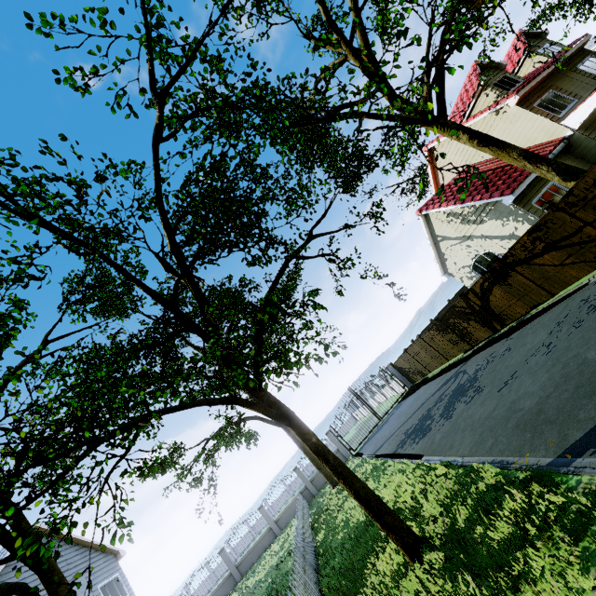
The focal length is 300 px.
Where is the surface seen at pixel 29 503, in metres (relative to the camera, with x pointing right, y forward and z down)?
(-3.77, 4.18, 2.88)

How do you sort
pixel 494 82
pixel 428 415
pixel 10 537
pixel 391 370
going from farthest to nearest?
pixel 391 370
pixel 494 82
pixel 428 415
pixel 10 537

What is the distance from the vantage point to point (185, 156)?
7.76 m

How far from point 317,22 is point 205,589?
190ft

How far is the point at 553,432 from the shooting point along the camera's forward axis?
504 cm

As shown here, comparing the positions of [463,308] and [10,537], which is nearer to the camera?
[10,537]

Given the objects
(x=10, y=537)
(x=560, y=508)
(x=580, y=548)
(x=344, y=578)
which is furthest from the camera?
(x=344, y=578)

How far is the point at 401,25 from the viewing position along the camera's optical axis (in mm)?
5453

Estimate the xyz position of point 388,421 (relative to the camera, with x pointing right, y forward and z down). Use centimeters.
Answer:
(621, 2039, 844)

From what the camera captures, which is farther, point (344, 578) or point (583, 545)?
point (344, 578)

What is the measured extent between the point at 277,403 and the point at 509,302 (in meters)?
11.0

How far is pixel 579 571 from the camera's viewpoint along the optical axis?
2.88 meters

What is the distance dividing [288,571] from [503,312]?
13.4m

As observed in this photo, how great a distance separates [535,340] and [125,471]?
10722 millimetres

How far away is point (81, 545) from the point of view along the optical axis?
16719 mm

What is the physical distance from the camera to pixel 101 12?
5441 millimetres

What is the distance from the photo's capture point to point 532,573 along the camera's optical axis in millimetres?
3229

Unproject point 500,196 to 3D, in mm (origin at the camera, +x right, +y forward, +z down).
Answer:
(8783, 12922, -4381)

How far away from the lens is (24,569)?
13.3 meters

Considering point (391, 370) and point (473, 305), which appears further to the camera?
point (391, 370)

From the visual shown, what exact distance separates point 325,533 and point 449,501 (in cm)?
764

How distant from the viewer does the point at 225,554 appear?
19312 mm

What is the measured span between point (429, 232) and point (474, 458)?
1350 cm
